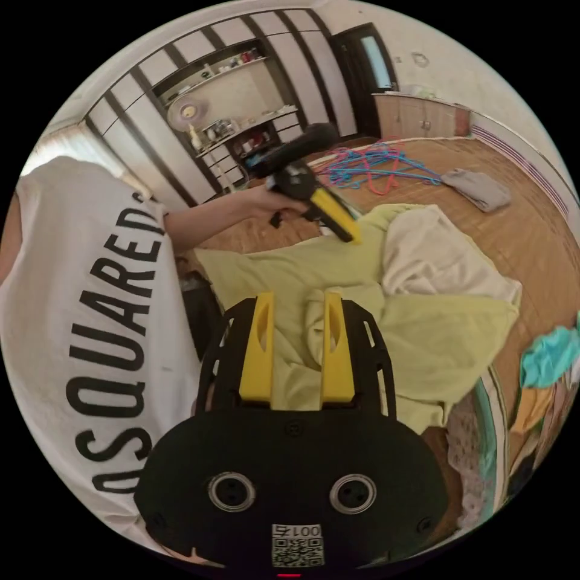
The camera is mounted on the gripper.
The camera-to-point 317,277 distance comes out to 34.3 centimeters.
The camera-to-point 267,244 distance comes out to 158.6 centimeters.
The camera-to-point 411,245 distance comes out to 32.7 centimeters.
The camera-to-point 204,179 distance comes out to 244.4 centimeters.
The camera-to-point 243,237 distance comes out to 181.0 centimeters.
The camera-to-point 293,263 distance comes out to 35.2 centimeters.
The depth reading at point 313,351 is 28.1 centimeters.
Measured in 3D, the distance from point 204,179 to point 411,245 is 344.0 centimeters.
